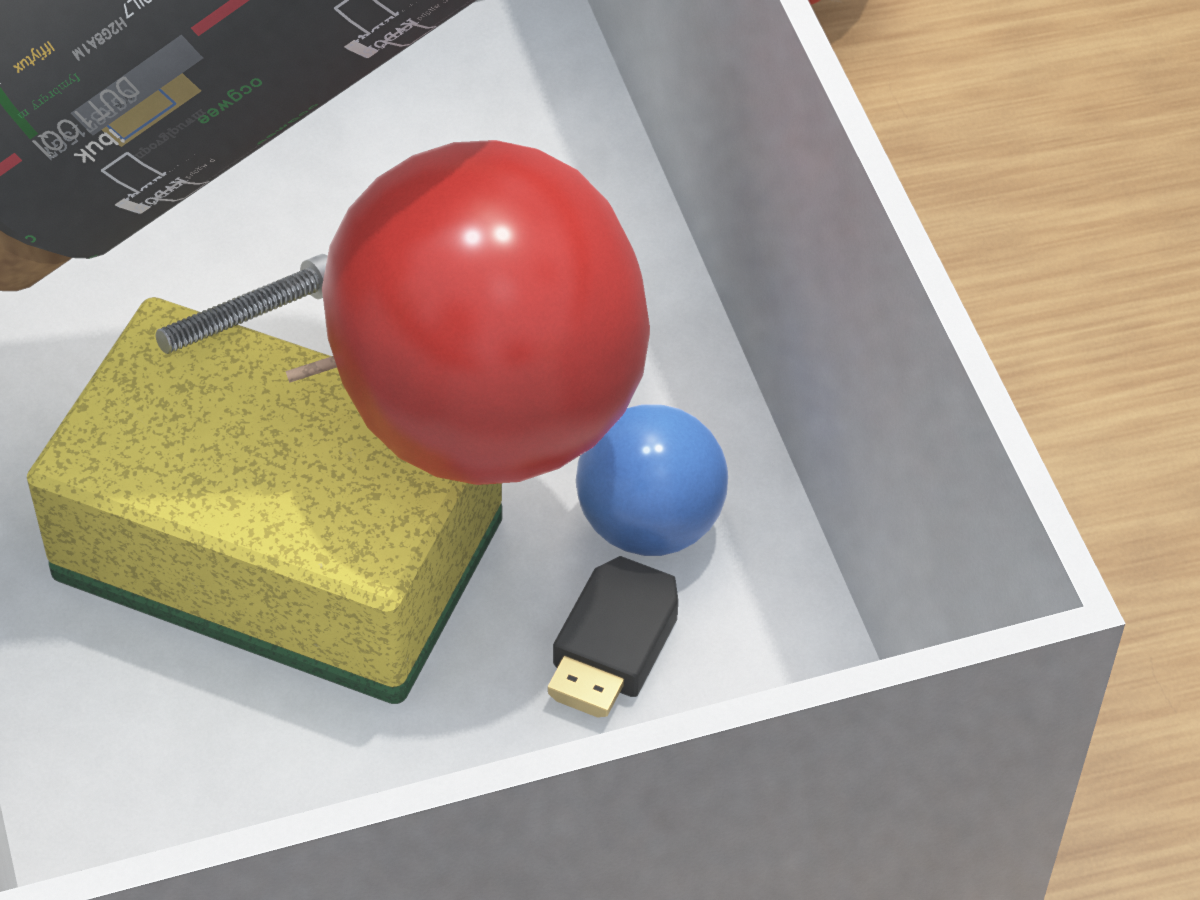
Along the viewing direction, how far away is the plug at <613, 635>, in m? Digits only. 0.602
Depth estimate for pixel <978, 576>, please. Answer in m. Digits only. 0.530
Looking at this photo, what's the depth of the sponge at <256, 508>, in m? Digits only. 0.584
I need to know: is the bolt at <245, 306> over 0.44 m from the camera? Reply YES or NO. YES
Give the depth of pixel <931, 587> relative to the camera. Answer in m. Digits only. 0.561
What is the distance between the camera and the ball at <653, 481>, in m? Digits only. 0.601
